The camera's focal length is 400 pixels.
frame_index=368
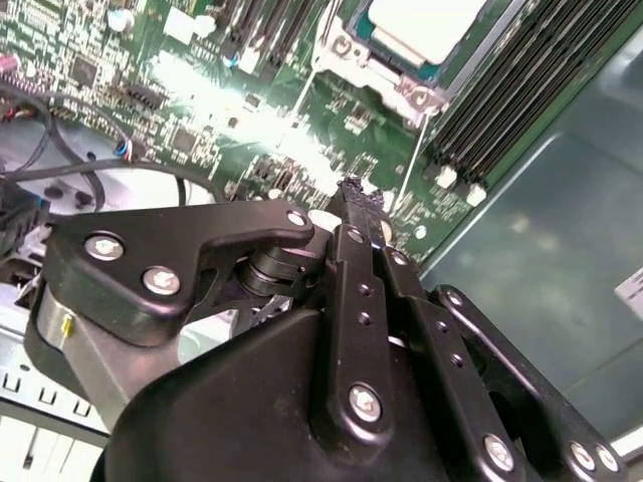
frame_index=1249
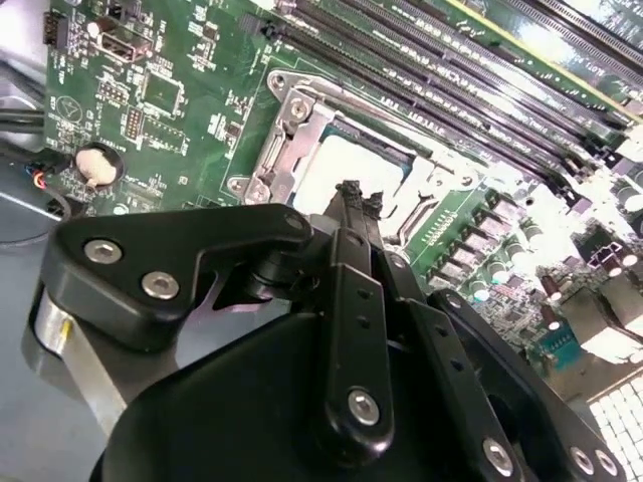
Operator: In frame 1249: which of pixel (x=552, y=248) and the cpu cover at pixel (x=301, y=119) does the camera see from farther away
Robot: pixel (x=552, y=248)
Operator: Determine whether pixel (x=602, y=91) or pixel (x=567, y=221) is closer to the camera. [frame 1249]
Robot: pixel (x=602, y=91)
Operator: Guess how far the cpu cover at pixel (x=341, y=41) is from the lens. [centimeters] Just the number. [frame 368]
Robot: 18.6
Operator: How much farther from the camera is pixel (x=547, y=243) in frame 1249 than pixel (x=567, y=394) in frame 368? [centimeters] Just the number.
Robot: 6.0
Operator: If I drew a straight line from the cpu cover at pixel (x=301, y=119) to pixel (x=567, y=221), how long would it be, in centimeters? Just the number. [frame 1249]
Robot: 13.3
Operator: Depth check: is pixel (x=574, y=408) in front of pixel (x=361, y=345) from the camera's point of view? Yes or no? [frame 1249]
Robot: No
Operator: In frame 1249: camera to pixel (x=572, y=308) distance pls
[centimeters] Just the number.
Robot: 20.9
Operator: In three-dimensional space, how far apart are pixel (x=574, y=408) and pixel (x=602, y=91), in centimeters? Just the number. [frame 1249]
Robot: 16.1
